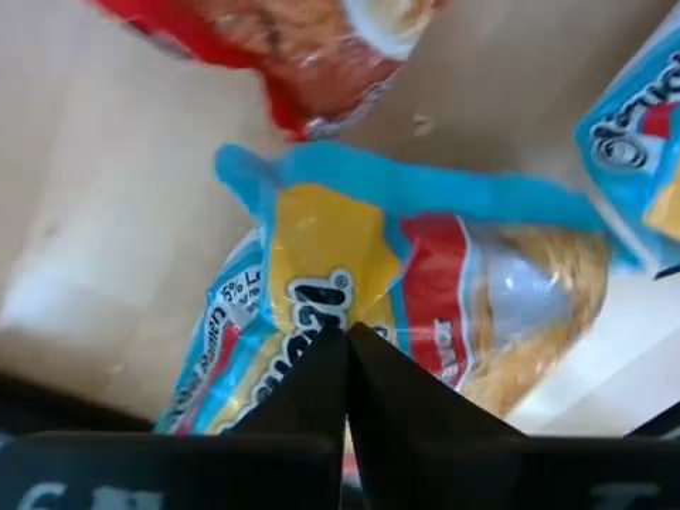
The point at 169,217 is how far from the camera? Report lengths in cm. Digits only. 14.6
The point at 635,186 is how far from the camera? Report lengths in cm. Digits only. 11.0
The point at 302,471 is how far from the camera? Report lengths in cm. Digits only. 3.5
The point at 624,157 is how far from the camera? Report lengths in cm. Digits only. 10.9
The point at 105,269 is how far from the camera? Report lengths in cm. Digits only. 15.4
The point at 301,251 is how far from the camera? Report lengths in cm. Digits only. 10.5
